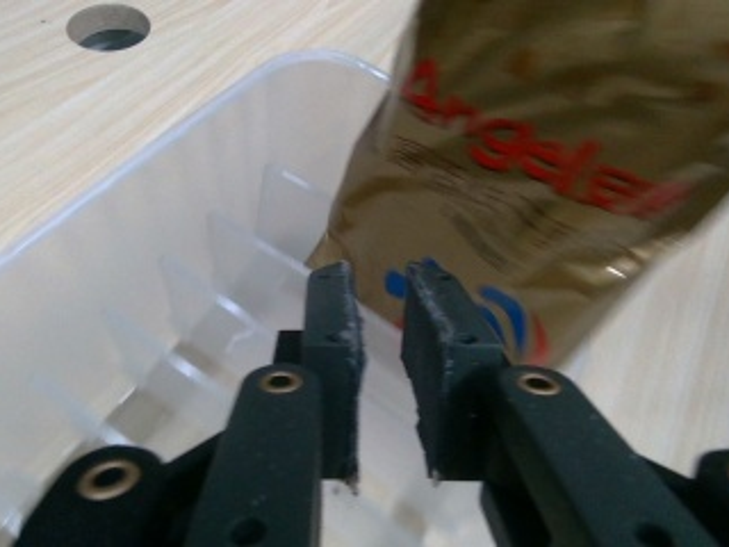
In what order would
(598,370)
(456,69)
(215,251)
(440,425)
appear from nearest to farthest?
1. (440,425)
2. (456,69)
3. (215,251)
4. (598,370)

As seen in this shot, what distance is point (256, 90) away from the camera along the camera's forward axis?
0.163m

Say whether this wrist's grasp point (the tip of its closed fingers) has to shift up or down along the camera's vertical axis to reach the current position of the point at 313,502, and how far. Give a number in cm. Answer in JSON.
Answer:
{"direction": "down", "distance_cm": 1.7}

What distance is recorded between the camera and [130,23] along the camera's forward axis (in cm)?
31.0

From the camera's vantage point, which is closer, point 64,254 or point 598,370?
point 64,254

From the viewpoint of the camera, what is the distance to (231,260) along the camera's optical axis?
0.623ft

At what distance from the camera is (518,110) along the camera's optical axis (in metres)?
0.119

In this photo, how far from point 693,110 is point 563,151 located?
0.025 m

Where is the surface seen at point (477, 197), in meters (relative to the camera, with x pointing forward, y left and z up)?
(0.136, -0.030, 0.021)

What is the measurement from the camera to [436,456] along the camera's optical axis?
0.082 metres

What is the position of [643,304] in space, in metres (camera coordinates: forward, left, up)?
(0.257, -0.140, -0.015)

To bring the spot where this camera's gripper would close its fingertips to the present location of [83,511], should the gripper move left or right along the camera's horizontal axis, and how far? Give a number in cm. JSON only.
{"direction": "left", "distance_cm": 3.3}

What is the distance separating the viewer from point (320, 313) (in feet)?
0.284

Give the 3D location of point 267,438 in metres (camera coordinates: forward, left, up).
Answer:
(0.059, 0.012, -0.020)

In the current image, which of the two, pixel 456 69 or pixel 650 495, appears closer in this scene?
pixel 650 495

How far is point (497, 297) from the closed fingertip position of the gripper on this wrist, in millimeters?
47

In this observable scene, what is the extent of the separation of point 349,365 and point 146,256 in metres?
0.109

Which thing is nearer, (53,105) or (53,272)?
(53,272)

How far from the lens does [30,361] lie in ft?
0.455

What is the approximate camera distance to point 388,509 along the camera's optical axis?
184mm

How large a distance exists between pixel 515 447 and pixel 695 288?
255 millimetres

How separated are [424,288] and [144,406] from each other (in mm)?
140

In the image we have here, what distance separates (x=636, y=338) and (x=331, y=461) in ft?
0.708

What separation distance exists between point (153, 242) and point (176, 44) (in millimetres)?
195

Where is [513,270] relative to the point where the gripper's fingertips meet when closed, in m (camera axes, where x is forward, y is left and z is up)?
(0.025, -0.037, 0.007)

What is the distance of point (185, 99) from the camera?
0.273 m

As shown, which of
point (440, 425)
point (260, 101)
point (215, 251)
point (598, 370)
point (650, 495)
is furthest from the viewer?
point (598, 370)
